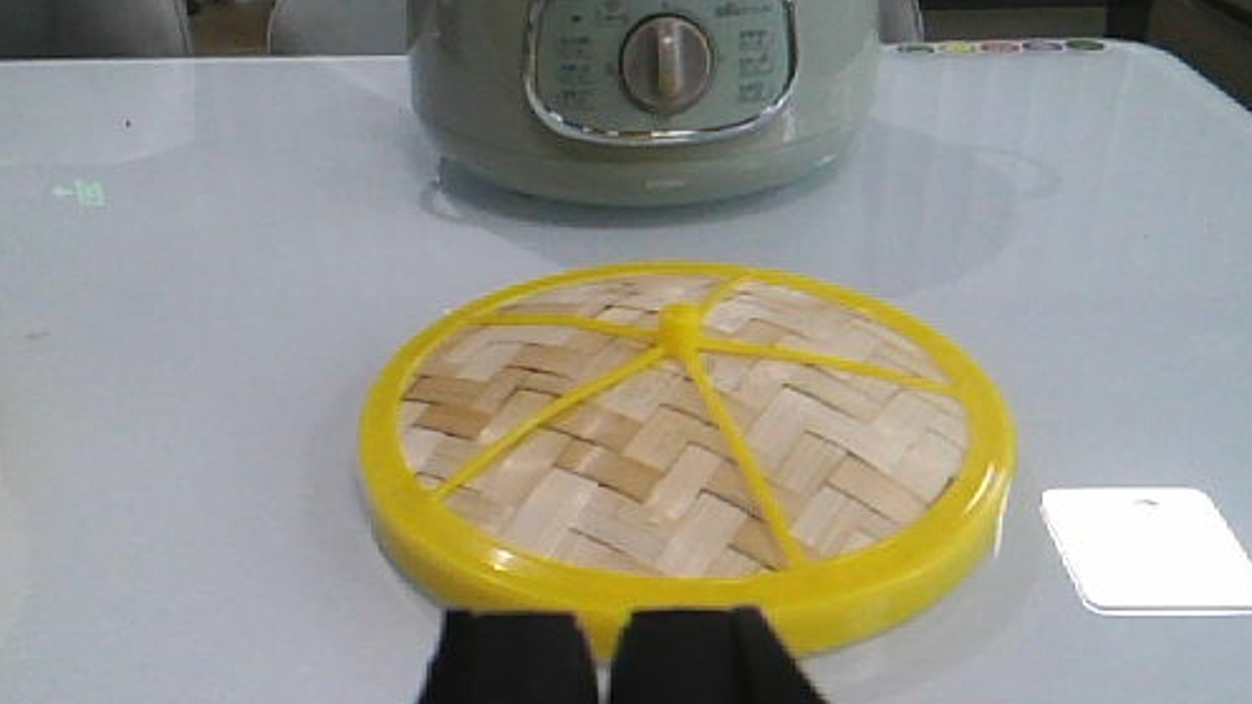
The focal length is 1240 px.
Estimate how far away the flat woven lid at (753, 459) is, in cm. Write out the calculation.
Actual size ≈ 21.3 cm
Endpoints: (359, 459), (1015, 459)
Apparent size = 1015 - 359 = 656 px
Depth = focal length · actual size / apparent size = 1240 · 21.3 / 656 = 40.3 cm
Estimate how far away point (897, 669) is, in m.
0.348
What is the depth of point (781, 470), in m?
0.379
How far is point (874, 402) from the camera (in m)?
0.411
